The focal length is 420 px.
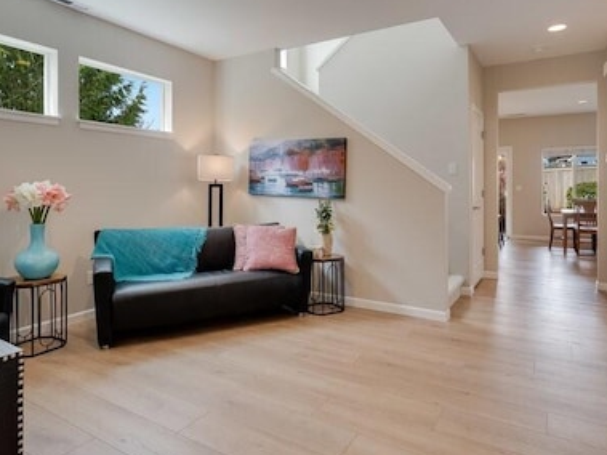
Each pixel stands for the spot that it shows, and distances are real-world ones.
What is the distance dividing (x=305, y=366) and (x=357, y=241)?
1619 millimetres

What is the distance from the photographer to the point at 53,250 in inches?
128

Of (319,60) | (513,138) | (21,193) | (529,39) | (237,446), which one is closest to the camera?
(237,446)

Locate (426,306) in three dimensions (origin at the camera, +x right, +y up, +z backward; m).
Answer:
(1.10, -0.69, -3.86)

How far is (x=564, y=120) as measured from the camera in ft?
28.2

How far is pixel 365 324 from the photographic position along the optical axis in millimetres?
3658

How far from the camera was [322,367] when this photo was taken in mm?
2799

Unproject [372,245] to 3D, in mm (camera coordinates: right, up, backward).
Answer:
(658, -160, -4088)

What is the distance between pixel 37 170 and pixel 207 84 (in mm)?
2163

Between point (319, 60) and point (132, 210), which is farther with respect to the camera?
point (319, 60)

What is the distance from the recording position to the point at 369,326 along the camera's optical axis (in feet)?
11.9

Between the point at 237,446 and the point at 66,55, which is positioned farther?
the point at 66,55

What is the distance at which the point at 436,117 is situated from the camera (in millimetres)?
4608

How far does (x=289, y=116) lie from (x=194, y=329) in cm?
230

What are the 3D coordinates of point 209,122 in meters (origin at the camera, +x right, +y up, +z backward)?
(-1.11, 1.24, -4.84)

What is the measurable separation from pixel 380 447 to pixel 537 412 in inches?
35.6

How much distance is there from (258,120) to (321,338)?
246 centimetres

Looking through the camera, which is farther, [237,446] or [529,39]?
[529,39]

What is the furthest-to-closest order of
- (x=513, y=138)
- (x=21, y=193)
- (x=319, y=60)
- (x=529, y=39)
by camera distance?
1. (x=513, y=138)
2. (x=319, y=60)
3. (x=529, y=39)
4. (x=21, y=193)

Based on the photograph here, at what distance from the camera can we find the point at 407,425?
214 centimetres

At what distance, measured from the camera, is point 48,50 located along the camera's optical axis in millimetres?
3309

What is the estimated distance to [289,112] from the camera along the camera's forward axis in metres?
4.38

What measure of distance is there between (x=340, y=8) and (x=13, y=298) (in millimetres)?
3340
